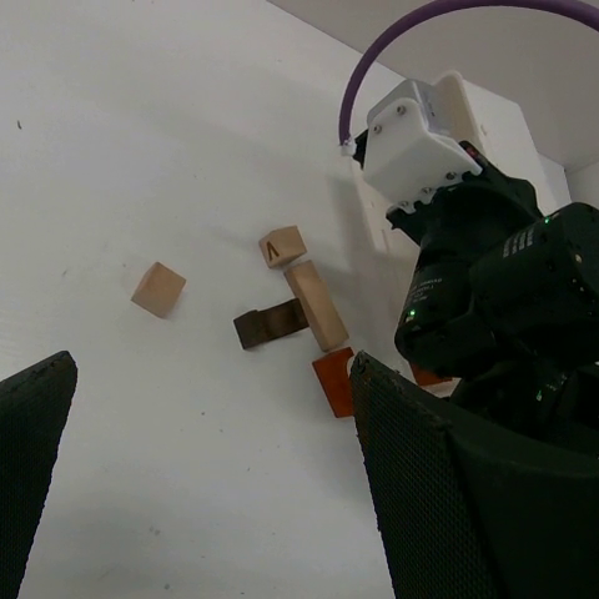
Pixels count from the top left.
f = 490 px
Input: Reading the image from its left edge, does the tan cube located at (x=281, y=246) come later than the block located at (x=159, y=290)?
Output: yes
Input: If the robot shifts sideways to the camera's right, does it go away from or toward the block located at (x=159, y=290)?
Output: away from
